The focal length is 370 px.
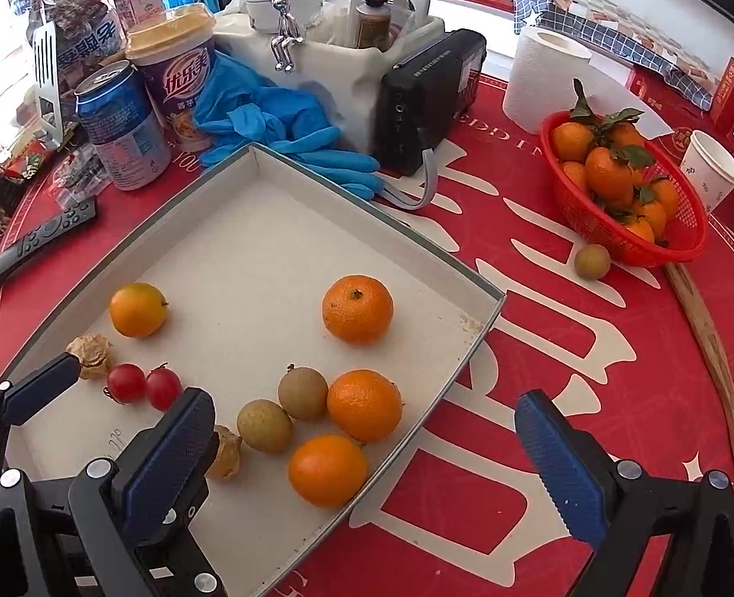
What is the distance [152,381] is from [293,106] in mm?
214

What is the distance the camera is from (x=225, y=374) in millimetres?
193

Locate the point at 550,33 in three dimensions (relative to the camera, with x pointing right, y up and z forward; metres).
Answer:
(0.193, 0.274, 0.270)

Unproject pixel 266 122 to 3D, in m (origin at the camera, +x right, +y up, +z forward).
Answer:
(-0.077, 0.134, 0.248)

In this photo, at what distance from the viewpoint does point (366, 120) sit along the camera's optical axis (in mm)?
245

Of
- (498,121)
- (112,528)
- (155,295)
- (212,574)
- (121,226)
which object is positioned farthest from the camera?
(498,121)

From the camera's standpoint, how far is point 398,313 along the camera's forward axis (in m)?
0.214

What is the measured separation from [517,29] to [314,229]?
1.384m

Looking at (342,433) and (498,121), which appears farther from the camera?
(498,121)

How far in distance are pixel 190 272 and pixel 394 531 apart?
20.1 cm

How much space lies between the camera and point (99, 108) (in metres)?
0.197

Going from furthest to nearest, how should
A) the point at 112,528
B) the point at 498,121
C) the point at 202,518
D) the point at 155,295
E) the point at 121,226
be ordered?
the point at 498,121, the point at 121,226, the point at 155,295, the point at 202,518, the point at 112,528

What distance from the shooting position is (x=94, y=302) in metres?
0.200

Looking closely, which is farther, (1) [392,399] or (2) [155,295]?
(2) [155,295]

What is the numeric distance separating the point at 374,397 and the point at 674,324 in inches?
9.59

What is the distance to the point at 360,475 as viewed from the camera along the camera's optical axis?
145 mm

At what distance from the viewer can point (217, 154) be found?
0.265 meters

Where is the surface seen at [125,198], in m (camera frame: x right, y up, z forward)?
(-0.222, 0.091, 0.274)

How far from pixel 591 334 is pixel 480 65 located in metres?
0.262

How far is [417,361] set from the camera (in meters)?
0.200

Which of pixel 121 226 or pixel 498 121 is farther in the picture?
pixel 498 121

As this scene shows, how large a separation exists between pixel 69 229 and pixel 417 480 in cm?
33.5

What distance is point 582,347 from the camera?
0.671 feet
